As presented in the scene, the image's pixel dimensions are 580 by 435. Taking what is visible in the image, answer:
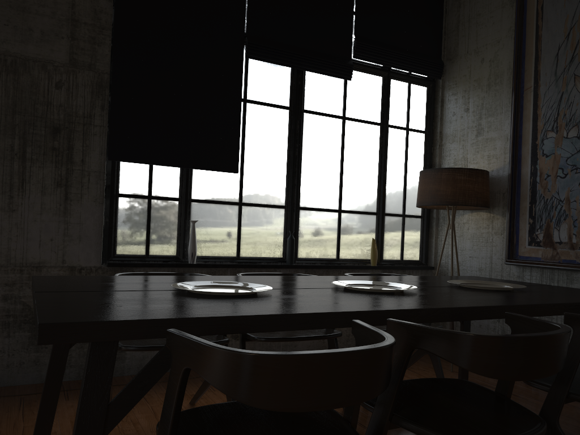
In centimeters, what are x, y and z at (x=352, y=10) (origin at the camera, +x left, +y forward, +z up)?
(-69, 550, 245)

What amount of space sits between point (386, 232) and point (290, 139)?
1.61 metres

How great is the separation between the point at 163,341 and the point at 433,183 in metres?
3.23

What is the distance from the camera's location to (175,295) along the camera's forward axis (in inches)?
93.3

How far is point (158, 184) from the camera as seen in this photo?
4.65 metres

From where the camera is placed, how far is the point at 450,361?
1844 mm

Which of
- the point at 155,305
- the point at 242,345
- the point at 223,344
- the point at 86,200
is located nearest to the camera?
the point at 155,305

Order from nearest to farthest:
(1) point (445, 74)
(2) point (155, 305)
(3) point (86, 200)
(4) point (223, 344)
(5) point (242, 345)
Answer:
(2) point (155, 305) → (4) point (223, 344) → (5) point (242, 345) → (3) point (86, 200) → (1) point (445, 74)

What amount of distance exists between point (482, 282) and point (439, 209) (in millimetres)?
2445

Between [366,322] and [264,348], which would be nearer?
[366,322]

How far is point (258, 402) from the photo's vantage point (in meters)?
1.38

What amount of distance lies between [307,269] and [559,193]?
2.52 m

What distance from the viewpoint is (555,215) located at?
4701 mm

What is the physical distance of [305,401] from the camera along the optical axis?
1.41 m

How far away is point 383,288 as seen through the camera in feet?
10.3

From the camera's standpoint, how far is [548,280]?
4.80 metres

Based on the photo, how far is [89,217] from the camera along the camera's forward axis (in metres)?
4.27

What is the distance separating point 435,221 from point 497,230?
0.88m

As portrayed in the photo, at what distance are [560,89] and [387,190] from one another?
201 cm

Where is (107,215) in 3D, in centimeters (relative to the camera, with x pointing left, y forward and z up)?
(160, 442, 16)

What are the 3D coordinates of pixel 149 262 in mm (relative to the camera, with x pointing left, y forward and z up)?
(1280, 4567, -262)

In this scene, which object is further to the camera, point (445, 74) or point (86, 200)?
point (445, 74)
